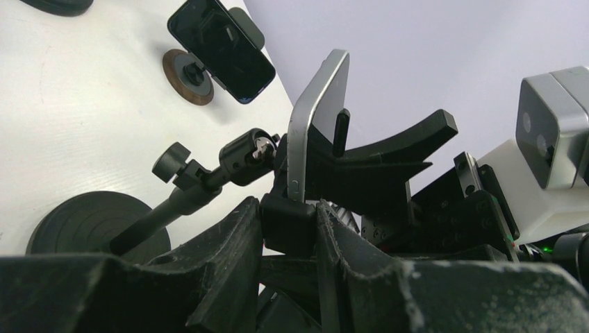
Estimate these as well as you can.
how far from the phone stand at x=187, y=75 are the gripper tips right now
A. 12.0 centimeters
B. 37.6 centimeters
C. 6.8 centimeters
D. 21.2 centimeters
B. 37.6 centimeters
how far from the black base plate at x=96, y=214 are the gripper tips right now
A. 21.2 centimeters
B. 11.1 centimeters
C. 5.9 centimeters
A. 21.2 centimeters
